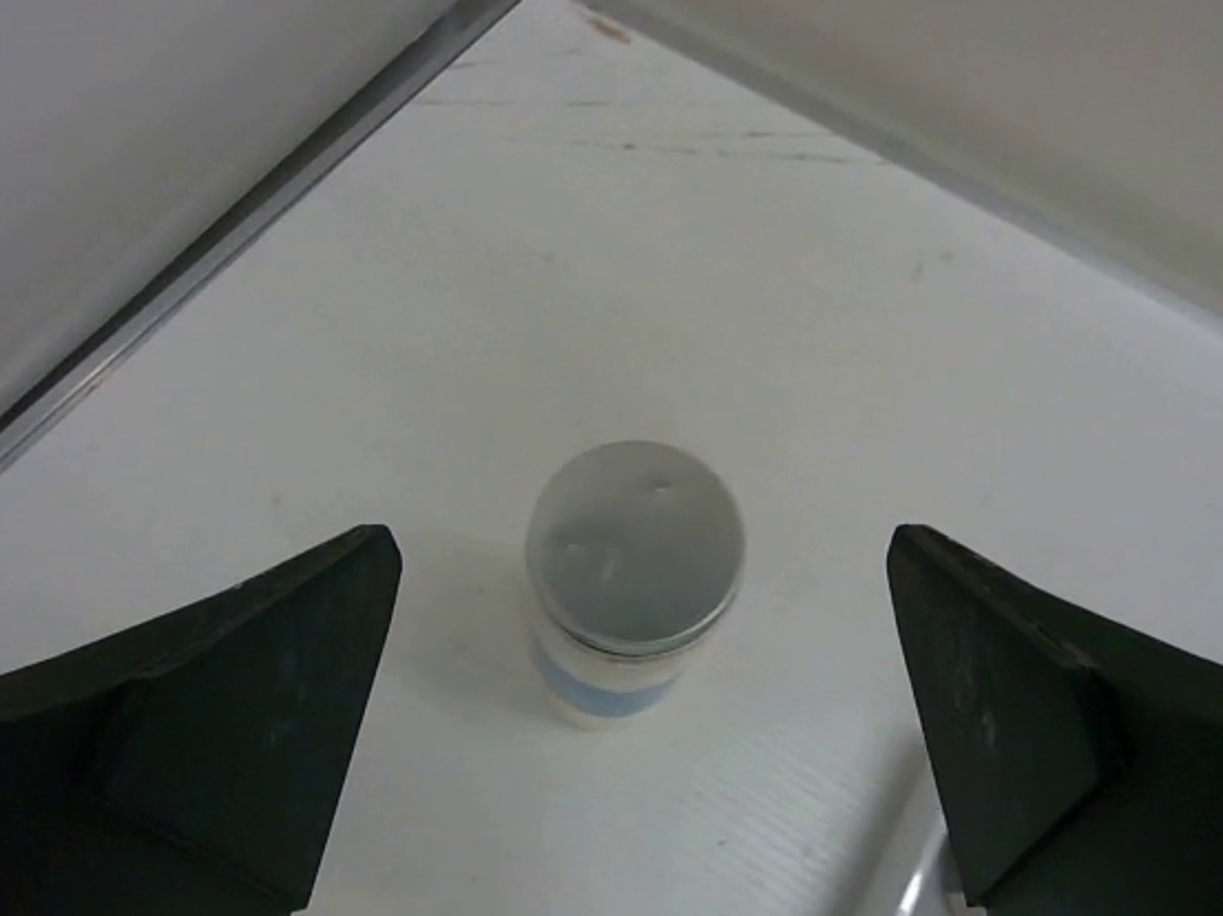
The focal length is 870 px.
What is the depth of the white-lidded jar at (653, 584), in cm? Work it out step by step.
True size ≈ 5.3 cm
Edges: (531, 584), (737, 584)
Size in pixels = 737 − 531 = 206 px
Distance from the camera = focal length × true size / size in pixels = 870 × 5.3 / 206 = 22.4 cm
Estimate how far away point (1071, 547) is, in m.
0.41
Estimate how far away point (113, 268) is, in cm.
44.2
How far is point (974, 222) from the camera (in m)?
0.49
